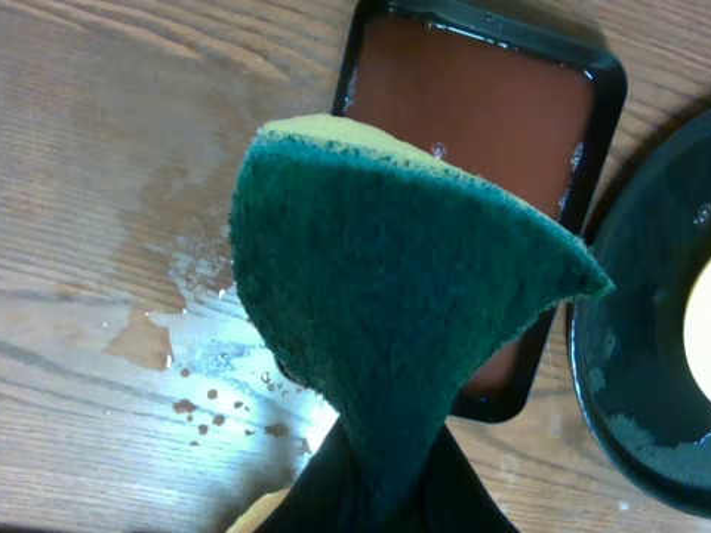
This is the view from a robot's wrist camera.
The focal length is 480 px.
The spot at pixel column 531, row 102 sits 34.2cm from the camera.
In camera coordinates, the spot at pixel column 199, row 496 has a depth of 39.9cm.
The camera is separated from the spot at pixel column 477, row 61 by 33.6cm.
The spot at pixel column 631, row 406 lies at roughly 39.0cm from the camera.
